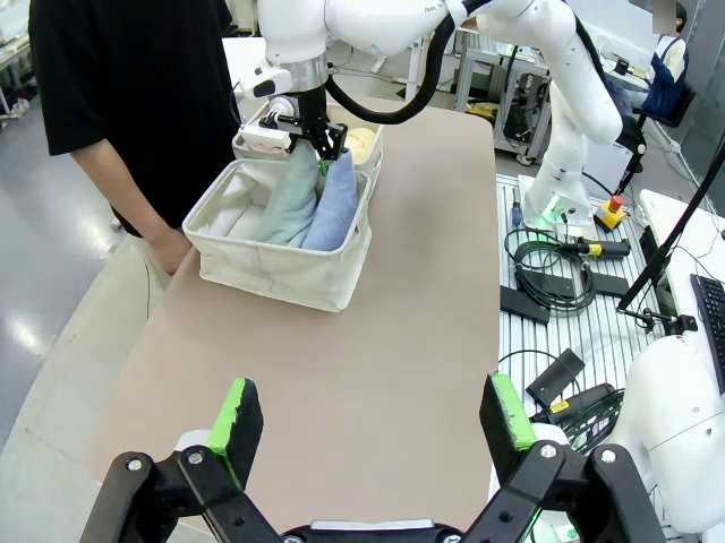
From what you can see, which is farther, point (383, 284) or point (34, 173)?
point (34, 173)

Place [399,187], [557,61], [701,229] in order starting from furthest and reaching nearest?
[701,229], [399,187], [557,61]

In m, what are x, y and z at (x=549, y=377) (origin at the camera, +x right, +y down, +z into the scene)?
(0.391, 0.211, 0.771)

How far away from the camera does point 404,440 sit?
0.55m

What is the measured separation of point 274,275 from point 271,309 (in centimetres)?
6.8

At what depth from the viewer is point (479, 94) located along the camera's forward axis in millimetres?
2888

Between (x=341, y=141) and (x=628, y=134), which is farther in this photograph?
(x=628, y=134)

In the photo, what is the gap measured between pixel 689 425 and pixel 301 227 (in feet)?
2.11

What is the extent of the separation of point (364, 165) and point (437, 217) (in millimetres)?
206

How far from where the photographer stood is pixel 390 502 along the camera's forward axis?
49.4 cm

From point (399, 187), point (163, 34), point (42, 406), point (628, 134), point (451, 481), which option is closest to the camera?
point (451, 481)

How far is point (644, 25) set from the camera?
168.4 centimetres

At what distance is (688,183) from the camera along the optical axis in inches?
109.44

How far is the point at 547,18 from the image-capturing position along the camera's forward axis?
0.55 meters

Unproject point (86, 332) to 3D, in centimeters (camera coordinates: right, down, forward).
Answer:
(-127.7, 26.3, 159.7)

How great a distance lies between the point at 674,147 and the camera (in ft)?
10.26

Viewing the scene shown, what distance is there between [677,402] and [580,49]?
0.64 meters

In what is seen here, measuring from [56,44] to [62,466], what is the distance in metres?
1.53

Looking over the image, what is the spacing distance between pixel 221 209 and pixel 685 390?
0.81m

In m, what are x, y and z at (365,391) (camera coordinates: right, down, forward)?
(0.006, 0.175, 0.599)

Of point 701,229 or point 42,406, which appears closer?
point 701,229

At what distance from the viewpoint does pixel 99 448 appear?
49.5cm

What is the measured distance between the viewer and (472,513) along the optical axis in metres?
0.48
